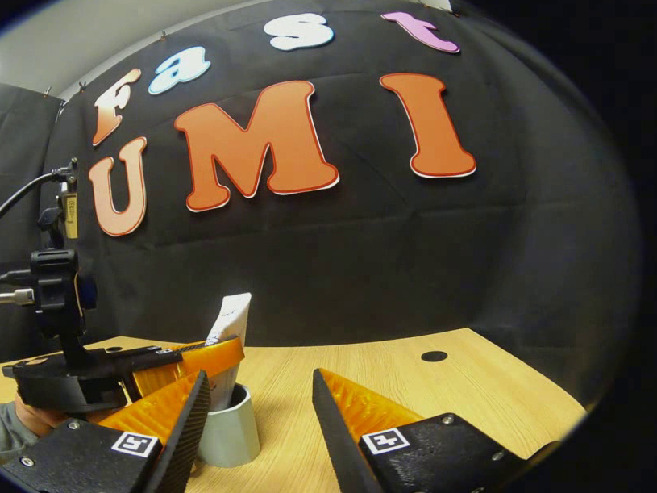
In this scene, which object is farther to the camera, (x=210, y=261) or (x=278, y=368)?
(x=210, y=261)

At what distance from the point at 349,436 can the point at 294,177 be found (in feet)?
1.73

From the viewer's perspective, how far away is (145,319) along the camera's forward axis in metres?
0.63

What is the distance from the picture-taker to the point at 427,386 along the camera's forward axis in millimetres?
309

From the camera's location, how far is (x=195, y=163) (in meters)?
0.54

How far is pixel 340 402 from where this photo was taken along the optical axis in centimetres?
10.4

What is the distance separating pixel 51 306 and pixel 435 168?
2.069 feet

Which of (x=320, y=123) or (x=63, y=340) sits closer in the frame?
(x=63, y=340)

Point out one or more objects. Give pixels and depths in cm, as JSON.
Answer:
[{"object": "cup", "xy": [230, 433], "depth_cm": 16.2}]

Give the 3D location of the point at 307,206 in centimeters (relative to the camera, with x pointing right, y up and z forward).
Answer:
(-4.2, 9.6, 54.5)

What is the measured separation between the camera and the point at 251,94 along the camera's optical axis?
0.51m

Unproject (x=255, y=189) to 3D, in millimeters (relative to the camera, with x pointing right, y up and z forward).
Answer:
(-155, 145, 544)

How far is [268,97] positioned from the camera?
505 mm

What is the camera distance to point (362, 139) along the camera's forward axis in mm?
512

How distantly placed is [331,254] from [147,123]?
66.6cm

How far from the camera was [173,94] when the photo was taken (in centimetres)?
52.1

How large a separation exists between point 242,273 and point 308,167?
12.37 inches

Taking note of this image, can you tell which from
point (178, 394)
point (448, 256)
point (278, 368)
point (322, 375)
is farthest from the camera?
point (448, 256)
